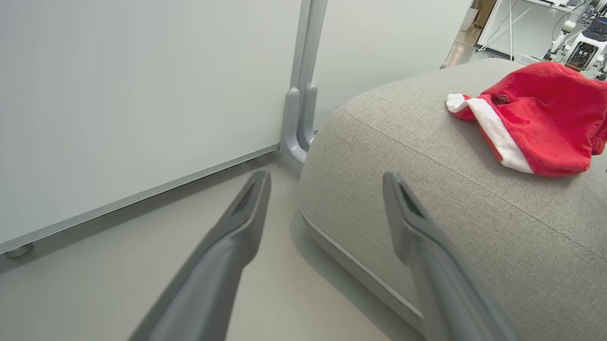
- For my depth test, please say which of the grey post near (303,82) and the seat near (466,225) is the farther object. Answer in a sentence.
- Of the grey post near (303,82) and the seat near (466,225), the more distant from the viewpoint is the grey post.
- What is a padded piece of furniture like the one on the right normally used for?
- It is normally used for sitting on.
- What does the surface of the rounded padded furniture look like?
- It has a finely speckled woven fabric texture with a thin seam running along it.
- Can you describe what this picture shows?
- Two grey gripper fingers point toward a pale floor and a rounded grey padded seat with a red and white cloth item on it, with large white panels behind.
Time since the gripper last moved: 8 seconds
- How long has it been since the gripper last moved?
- 8 seconds
